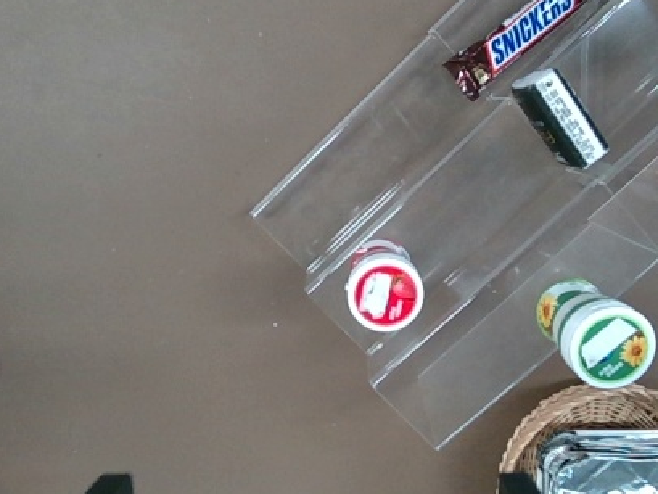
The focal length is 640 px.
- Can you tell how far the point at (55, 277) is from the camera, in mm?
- The camera is 626 millimeters from the point at (55, 277).
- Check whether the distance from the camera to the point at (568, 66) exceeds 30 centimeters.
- Yes.
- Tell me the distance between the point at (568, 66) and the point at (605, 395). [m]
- I get 0.31 meters.
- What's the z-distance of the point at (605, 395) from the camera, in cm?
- Maybe 61 centimeters.
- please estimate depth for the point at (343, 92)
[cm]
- Depth: 58 centimeters.
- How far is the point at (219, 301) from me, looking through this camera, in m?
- About 0.62 meters.
